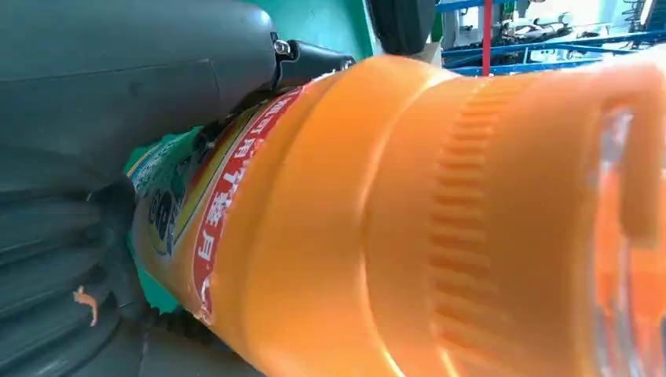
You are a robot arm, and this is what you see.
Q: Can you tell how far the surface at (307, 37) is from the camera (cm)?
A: 56.7 centimetres
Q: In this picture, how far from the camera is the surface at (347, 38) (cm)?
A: 69.5 centimetres
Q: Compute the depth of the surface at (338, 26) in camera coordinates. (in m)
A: 0.655 metres
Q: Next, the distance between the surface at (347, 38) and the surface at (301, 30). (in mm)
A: 169 millimetres
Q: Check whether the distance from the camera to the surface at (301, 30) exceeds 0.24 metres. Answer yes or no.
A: Yes
